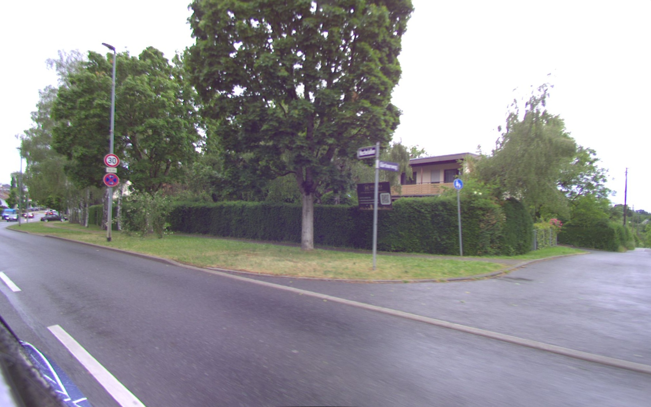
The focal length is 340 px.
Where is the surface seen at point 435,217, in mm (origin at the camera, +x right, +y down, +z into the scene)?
(4970, 642, 14619)

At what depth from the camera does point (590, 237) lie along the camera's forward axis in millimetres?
32880

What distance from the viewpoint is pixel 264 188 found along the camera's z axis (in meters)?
10.8

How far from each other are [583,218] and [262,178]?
117 ft

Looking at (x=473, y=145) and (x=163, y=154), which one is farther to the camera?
(x=163, y=154)

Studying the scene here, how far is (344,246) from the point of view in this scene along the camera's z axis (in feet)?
53.3

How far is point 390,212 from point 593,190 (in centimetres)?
3168

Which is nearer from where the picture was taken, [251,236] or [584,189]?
[251,236]

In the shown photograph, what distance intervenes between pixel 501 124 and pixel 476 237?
20.3 feet

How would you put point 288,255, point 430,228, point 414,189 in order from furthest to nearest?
point 414,189 > point 430,228 > point 288,255

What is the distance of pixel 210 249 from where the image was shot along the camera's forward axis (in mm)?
13264

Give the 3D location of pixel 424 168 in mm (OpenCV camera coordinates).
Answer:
(8886, -2839, 28902)

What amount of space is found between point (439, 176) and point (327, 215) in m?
14.6

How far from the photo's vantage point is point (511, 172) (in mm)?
15203

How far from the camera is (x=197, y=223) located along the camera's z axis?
84.0ft

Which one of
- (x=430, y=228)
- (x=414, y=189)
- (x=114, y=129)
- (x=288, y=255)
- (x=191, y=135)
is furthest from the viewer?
(x=414, y=189)

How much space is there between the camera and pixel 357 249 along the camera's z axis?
51.4ft

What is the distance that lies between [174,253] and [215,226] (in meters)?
12.1

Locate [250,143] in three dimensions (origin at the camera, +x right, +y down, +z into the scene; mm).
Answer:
(-2126, -1718, 10266)

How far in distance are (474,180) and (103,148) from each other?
19.8 m

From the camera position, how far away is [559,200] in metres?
14.4

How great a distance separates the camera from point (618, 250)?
31.4m

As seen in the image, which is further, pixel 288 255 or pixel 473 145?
pixel 473 145
